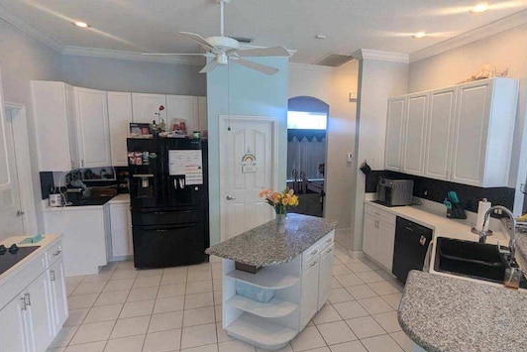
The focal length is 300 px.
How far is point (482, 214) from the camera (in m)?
2.877
